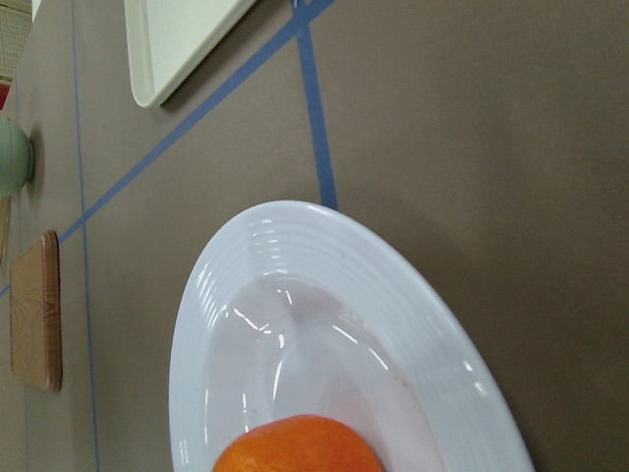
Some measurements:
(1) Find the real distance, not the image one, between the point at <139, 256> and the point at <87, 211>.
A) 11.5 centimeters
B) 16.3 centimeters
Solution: B
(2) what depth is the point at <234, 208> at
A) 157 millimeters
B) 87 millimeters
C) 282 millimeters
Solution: C
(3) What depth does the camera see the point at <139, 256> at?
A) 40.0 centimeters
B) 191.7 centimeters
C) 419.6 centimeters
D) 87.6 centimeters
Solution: A
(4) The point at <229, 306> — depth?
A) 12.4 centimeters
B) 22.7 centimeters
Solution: B
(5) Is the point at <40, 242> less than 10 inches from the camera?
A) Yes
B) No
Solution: B
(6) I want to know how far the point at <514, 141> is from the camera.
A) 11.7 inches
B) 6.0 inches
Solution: B
